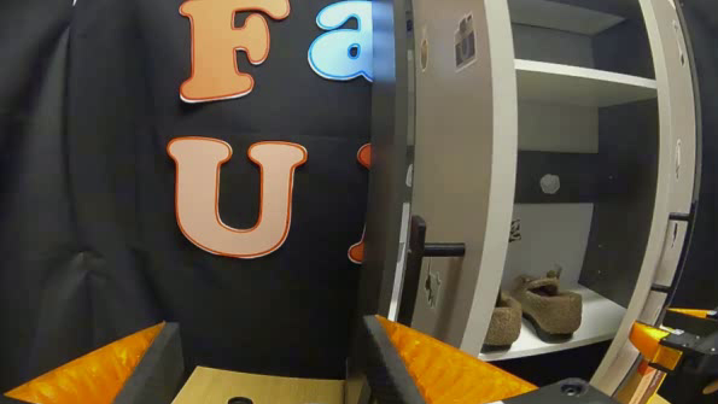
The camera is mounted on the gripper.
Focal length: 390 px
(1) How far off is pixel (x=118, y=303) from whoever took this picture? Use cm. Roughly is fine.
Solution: roughly 76 cm
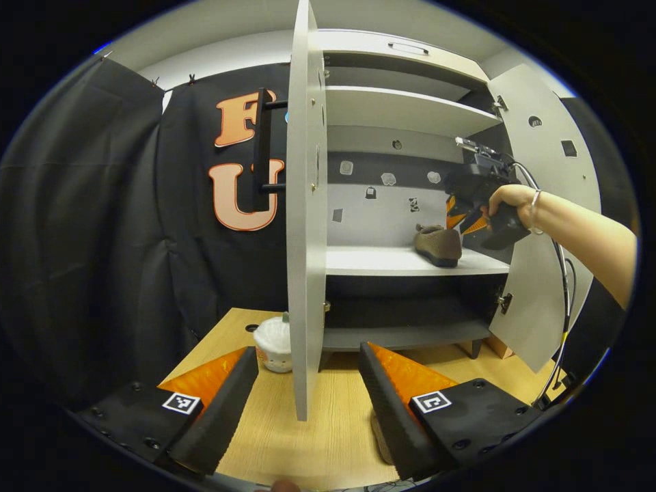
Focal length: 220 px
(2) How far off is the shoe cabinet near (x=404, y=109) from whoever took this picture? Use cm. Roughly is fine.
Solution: roughly 43 cm
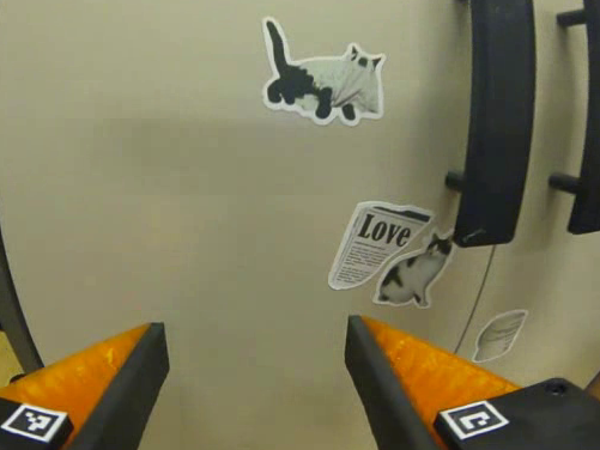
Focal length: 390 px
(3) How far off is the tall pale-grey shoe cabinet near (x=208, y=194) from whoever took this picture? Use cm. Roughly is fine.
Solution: roughly 15 cm
